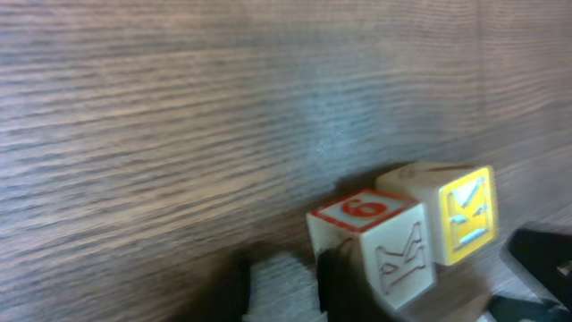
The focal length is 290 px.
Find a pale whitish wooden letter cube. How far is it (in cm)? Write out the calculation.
Position in the image: (451, 187)
Endpoints: (423, 163), (485, 243)
Size in pixels = √((485 − 423)² + (243 − 163)²) = 101 px
Physical size ≈ 3.7 cm
Depth = focal length × physical size / size in pixels = 290 × 3.7 / 101 = 10.6 cm
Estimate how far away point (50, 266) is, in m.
0.08
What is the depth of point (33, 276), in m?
0.07
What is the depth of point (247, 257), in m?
0.10
